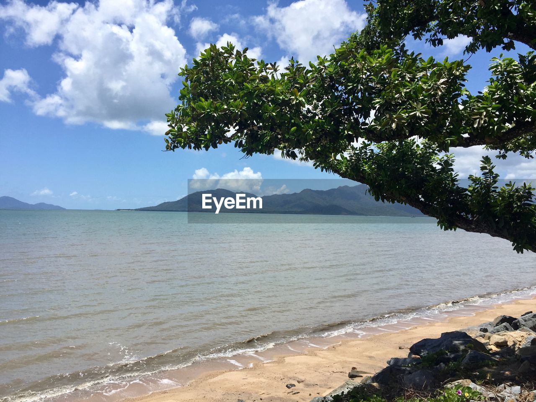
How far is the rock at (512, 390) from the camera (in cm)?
505.5
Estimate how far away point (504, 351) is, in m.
7.043
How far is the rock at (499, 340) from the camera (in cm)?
824.2
